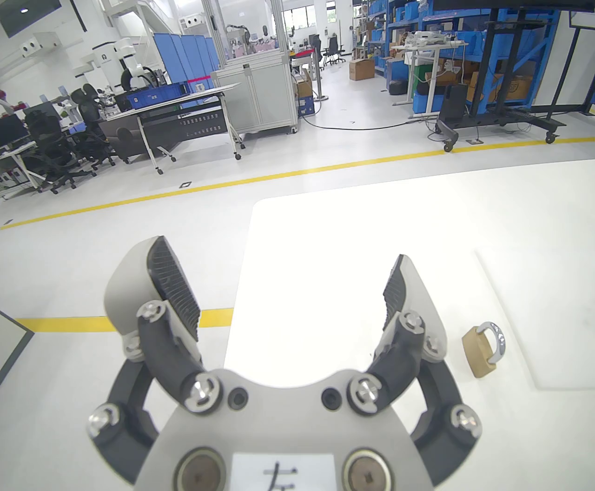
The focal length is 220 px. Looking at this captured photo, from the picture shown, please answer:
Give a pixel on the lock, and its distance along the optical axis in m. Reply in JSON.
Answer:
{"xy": [481, 351], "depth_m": 0.215}

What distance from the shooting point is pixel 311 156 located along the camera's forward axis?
7.774 feet

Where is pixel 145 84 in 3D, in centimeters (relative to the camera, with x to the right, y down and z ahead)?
(-216.4, -241.8, 316.9)

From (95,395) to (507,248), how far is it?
1.590m

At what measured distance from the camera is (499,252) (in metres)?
0.323

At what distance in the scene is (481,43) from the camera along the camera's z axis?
2010 millimetres

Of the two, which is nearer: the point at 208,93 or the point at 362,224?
the point at 362,224

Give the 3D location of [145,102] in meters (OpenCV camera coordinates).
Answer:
(-1.595, -1.586, 2.357)

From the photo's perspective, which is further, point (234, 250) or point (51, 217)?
point (51, 217)

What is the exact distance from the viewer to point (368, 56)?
5.744 m

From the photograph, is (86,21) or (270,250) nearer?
(270,250)

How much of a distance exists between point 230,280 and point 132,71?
3542mm

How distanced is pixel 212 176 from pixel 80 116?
9.802 ft

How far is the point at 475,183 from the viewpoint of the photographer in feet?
1.471

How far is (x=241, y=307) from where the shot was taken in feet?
1.106

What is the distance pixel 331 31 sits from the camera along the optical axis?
237.86 inches

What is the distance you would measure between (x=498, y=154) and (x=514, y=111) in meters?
0.724

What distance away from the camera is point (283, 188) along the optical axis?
6.540 ft
